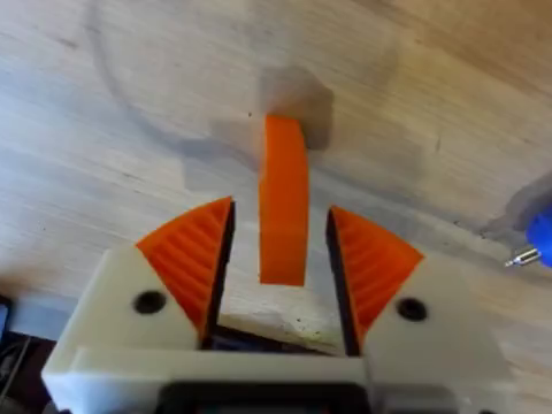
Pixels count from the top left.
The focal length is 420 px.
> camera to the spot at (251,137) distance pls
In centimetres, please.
23.5 centimetres
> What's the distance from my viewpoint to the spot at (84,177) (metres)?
0.246 metres
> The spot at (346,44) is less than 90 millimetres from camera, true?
no
